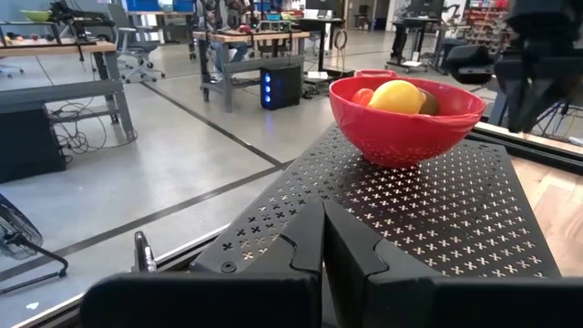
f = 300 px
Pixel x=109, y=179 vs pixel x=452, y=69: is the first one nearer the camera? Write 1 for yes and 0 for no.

0

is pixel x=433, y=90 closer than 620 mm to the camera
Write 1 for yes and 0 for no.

1

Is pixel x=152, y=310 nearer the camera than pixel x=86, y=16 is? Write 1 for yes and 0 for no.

1

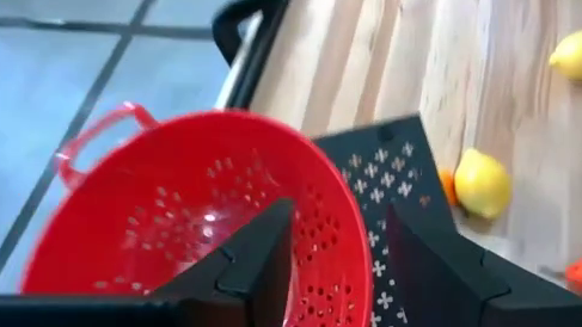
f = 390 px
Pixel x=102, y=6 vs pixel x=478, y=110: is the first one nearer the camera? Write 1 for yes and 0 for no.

0

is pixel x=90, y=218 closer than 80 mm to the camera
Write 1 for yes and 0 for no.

0

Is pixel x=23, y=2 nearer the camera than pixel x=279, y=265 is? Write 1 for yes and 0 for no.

0

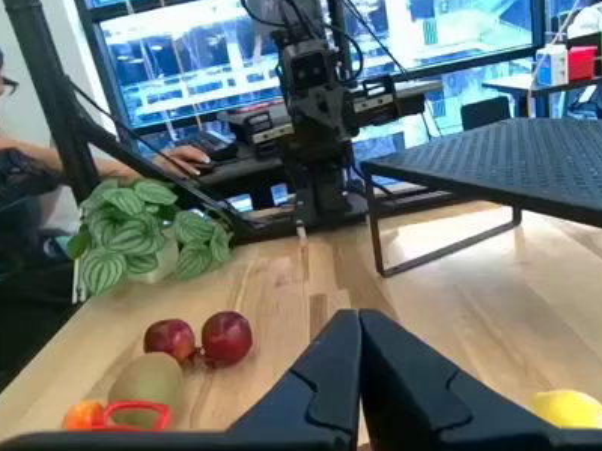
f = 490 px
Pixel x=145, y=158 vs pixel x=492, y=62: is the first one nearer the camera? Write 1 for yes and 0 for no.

1

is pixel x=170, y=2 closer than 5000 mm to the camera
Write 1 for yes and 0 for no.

1

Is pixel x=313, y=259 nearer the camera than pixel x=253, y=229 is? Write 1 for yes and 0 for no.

1

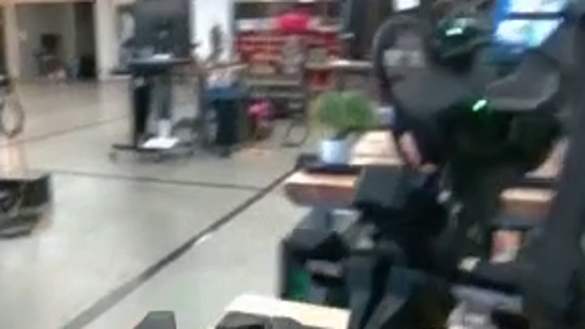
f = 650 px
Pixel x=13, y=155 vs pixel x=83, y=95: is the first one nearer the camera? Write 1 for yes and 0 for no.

1

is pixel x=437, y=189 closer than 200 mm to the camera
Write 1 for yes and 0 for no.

0

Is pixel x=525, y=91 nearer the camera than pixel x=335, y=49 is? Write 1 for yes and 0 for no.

1

